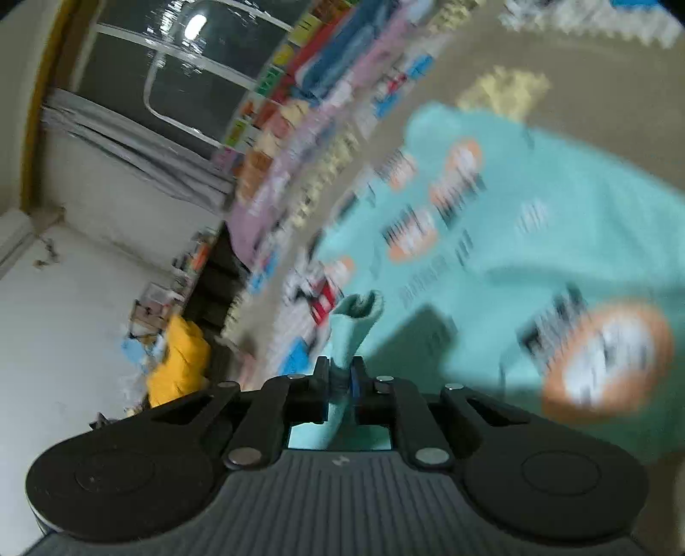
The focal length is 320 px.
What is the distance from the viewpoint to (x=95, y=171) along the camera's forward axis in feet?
5.11

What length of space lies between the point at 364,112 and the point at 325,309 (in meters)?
0.60

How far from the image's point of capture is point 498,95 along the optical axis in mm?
260

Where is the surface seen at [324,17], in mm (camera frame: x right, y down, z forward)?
(-74, -1346, 1155)

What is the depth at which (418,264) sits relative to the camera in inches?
9.95

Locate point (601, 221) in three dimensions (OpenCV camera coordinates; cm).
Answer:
(12.5, -3.2, 11.2)

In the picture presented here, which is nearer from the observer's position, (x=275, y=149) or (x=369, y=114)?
(x=369, y=114)

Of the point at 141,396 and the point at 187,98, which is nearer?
the point at 141,396

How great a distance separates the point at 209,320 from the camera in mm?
2124

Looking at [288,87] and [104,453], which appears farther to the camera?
[288,87]

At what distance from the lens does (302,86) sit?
108.9 centimetres

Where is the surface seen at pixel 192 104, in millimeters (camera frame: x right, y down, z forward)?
(-827, -1037, 1446)

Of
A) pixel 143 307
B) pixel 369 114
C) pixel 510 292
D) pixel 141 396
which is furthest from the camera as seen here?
pixel 143 307

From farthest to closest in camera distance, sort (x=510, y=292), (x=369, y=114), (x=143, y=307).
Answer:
(x=143, y=307), (x=369, y=114), (x=510, y=292)

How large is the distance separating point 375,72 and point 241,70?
890 millimetres

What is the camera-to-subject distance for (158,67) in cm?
126.7

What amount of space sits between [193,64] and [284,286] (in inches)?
61.75

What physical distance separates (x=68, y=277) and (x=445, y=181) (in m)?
2.33

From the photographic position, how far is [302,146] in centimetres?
118.2

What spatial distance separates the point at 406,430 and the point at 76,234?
8.791 feet

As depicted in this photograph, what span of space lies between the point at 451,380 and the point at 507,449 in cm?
12.7

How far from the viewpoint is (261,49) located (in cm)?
129.9

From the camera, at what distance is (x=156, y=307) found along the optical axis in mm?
1827
